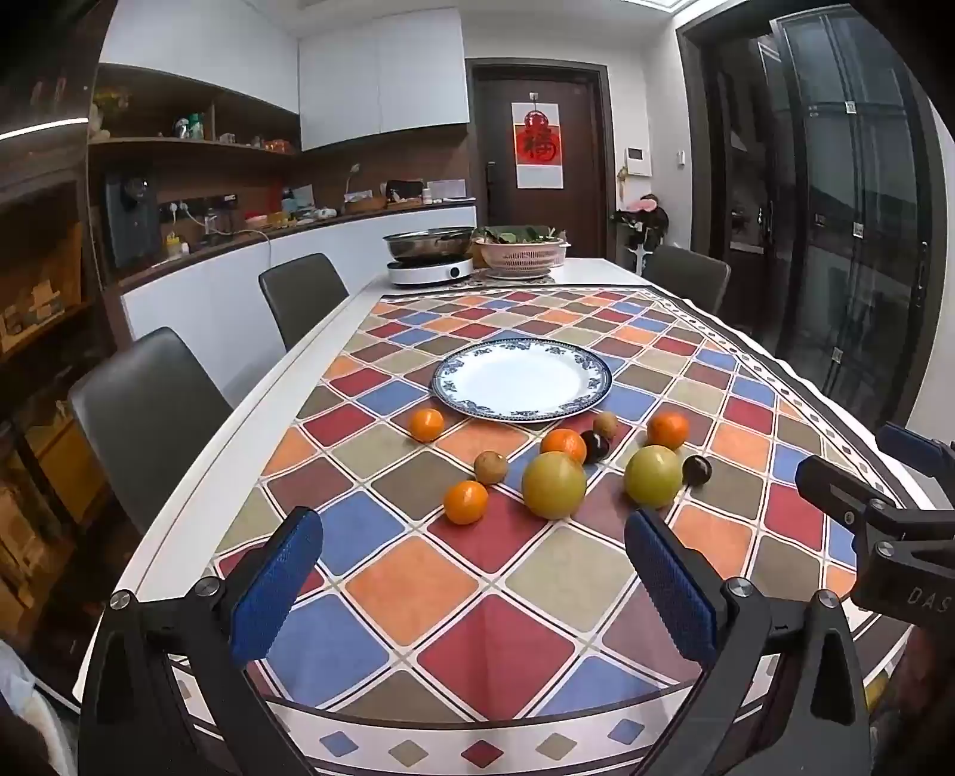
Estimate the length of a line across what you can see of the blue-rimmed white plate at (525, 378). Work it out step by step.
Actual size ≈ 21.8 cm
Edge pixels: (431, 384), (611, 376)
Size in the image = sqrt((611 - 431)^2 + (384 - 376)^2) = 180 px
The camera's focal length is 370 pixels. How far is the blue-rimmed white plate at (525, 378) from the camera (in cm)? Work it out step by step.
Depth = focal length * actual size / size in the image = 370 * 21.8 / 180 = 44.8 cm
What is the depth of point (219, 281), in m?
0.97
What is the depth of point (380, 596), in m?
0.21
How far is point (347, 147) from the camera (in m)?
1.74
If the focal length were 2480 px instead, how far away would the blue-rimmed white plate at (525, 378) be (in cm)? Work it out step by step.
Depth = focal length * actual size / size in the image = 2480 * 21.8 / 180 = 300.4 cm
